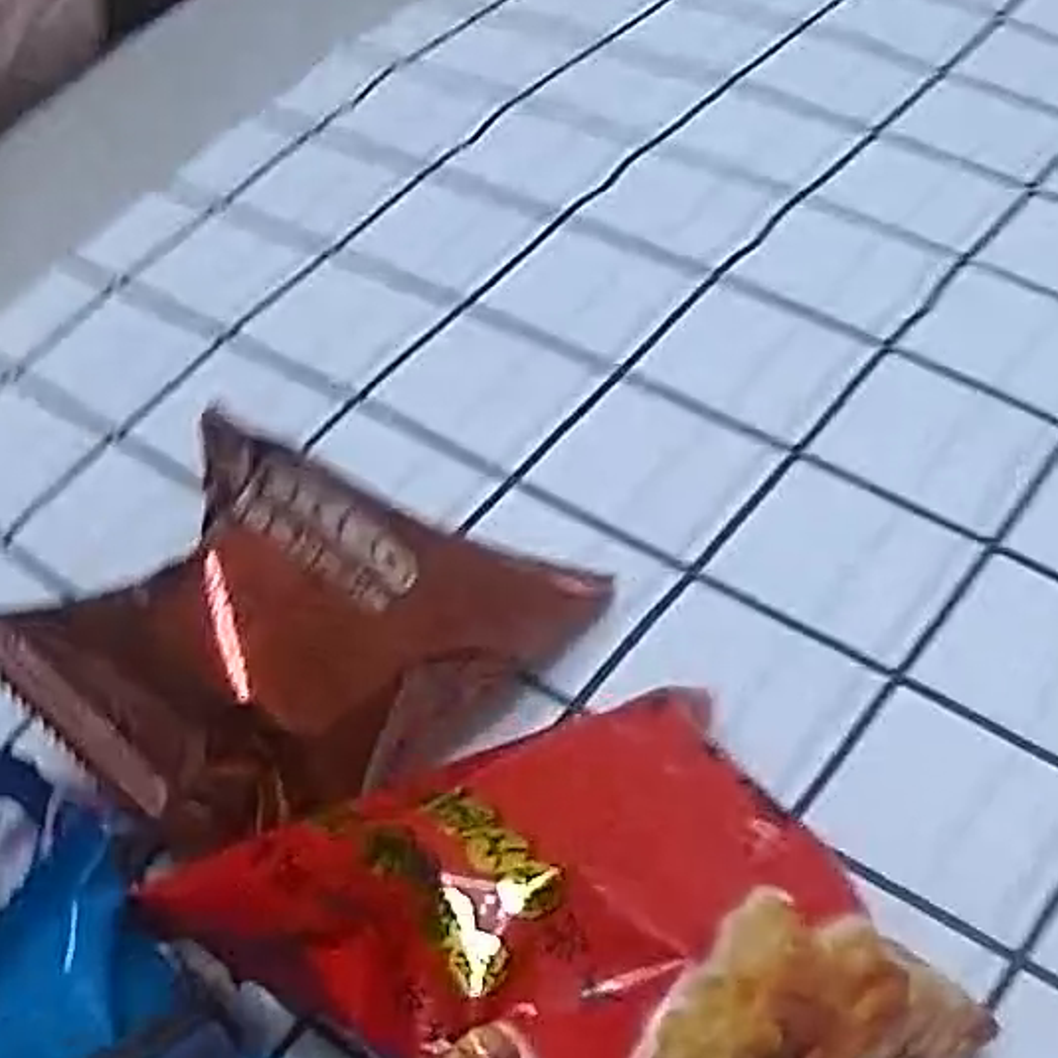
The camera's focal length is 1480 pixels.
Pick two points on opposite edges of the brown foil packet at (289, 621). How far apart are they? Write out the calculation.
Physical span ≈ 7.2 cm
Edges: (106, 794), (404, 513)
Span in the image = √((404 - 106)² + (794 - 513)²) = 410 px
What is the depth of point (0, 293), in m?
0.372
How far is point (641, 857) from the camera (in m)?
0.192
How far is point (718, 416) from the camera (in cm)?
32.4
